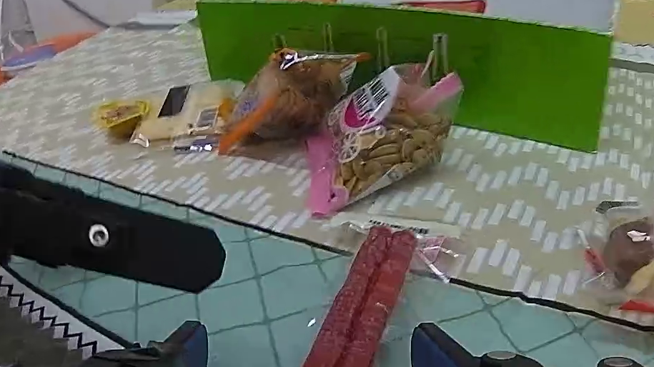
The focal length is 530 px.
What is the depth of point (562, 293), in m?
0.189
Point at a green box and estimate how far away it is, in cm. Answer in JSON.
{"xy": [490, 70], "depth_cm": 27.3}
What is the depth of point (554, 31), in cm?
24.1
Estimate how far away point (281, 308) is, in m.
0.203
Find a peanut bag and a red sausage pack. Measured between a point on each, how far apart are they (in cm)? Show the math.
Peanut bag: at (386, 142), depth ≈ 24.2 cm
Red sausage pack: at (359, 310), depth ≈ 17.7 cm
Difference in the image plane ≈ 6.6 cm
Depth difference = 24.2 - 17.7 = 6.5 cm
Total distance = sqrt(difference in the image plane^2 + depth difference^2) = sqrt(6.6^2 + 6.5^2) = 9.3 cm
